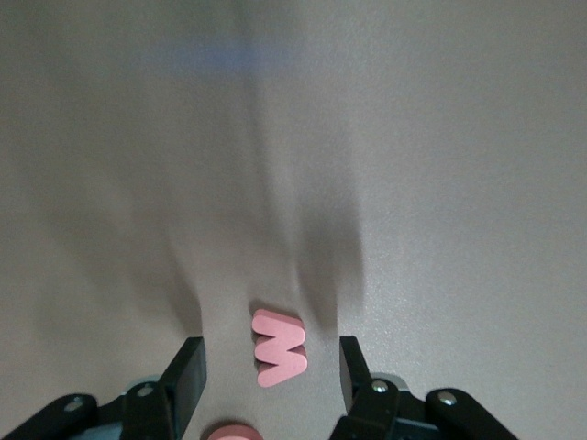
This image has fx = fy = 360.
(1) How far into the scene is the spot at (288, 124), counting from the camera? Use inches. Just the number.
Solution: 6.3
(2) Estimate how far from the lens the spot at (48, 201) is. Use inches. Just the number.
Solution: 6.3
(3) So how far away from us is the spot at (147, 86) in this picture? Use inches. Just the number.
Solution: 6.1
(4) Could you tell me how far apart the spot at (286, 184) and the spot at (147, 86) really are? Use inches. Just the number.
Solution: 3.0
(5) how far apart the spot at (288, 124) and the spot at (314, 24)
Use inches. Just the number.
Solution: 1.7
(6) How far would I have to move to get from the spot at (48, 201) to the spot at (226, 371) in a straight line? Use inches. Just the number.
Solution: 4.5
